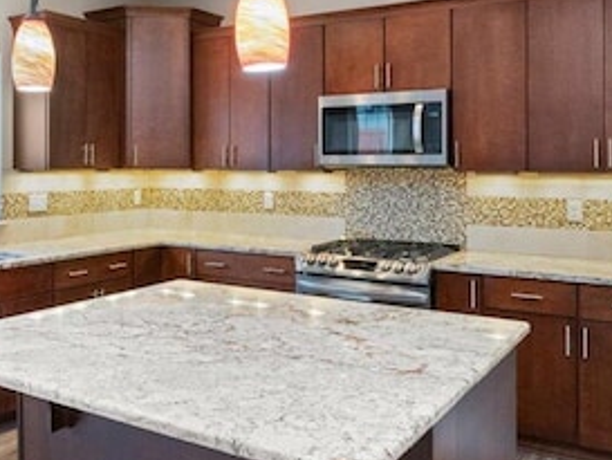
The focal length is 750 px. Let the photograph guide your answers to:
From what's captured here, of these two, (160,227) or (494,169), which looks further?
(160,227)

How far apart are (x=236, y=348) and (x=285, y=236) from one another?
10.4ft

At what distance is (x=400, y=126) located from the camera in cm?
439

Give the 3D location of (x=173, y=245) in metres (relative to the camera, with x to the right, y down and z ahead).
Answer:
(-0.87, 0.10, 4.87)

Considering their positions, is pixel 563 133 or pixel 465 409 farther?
pixel 563 133

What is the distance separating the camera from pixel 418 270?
4064 millimetres

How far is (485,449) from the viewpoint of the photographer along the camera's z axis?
89.0 inches

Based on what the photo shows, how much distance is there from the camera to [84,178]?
5.10 metres

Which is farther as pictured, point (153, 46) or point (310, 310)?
point (153, 46)

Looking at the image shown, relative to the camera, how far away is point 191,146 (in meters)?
5.10

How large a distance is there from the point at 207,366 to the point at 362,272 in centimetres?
236

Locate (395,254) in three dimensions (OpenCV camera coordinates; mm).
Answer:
(477, 125, 4372)

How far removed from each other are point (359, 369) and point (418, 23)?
114 inches

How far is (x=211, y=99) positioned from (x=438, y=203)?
1604 millimetres

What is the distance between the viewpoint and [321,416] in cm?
160

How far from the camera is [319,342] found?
222cm

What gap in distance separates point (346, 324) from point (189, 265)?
2536mm

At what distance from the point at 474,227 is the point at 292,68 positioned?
1.45m

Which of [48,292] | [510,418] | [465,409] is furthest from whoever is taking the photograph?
[48,292]

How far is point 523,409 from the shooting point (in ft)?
13.1

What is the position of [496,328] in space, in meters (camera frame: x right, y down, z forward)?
(0.56, 0.29, 2.47)

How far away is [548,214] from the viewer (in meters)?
4.48

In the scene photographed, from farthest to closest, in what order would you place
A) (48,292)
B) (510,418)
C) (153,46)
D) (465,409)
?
(153,46), (48,292), (510,418), (465,409)
